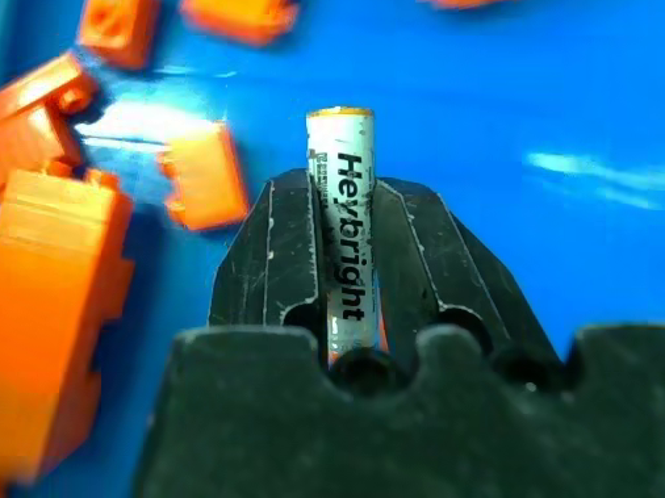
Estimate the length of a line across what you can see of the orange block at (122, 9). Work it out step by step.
Physical size ~ 2.3 cm
Edge pixels: (86, 2), (156, 16)
Size in pixels = sqrt((156 - 86)**2 + (16 - 2)**2) = 71 px
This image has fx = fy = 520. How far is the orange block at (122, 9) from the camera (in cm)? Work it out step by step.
Depth = focal length * physical size / size in pixels = 520 * 2.3 / 71 = 16.8 cm
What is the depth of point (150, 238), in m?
0.162
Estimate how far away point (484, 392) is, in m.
0.056
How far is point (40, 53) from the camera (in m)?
0.171
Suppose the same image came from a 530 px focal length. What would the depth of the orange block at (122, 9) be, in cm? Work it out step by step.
Depth = focal length * physical size / size in pixels = 530 * 2.3 / 71 = 17.2 cm
